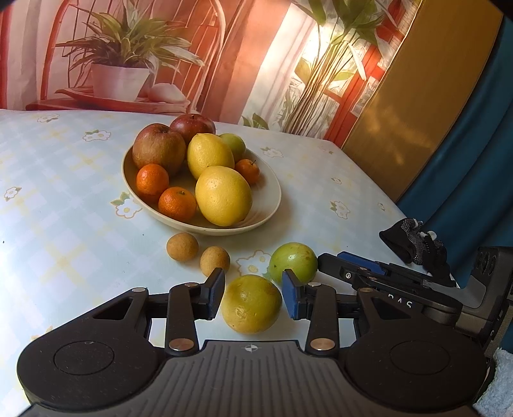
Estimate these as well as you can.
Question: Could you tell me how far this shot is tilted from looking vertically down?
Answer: 52°

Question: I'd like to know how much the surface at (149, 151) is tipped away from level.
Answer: 65°

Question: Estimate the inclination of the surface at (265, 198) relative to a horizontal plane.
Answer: 41°

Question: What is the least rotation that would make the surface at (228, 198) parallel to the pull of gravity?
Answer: 41°

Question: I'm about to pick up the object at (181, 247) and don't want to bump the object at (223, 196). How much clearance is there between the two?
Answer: 2.5 cm

